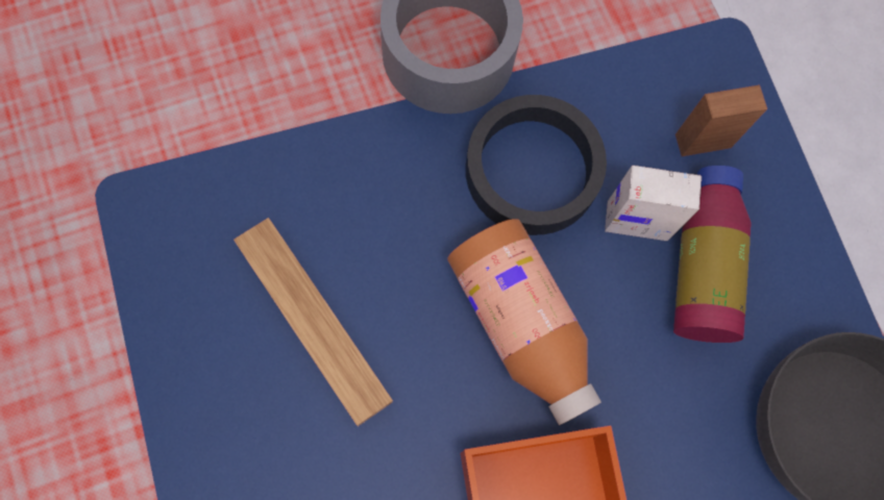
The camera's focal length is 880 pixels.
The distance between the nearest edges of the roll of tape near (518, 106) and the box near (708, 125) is 60 millimeters.
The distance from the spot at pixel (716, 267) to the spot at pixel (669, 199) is 57 millimeters.
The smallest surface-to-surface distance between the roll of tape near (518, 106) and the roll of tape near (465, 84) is 13 millimeters.
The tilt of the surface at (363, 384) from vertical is 90 degrees.
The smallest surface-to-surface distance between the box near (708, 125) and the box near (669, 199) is 42 millimeters.
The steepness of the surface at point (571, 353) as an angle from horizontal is 36 degrees.
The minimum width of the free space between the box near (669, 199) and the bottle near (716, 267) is 5 millimeters.
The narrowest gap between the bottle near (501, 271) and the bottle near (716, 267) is 60 millimeters.
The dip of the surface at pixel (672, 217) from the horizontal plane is 90 degrees.
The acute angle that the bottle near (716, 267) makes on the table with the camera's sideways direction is 81 degrees.
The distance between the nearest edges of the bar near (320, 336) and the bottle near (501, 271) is 74 millimeters.
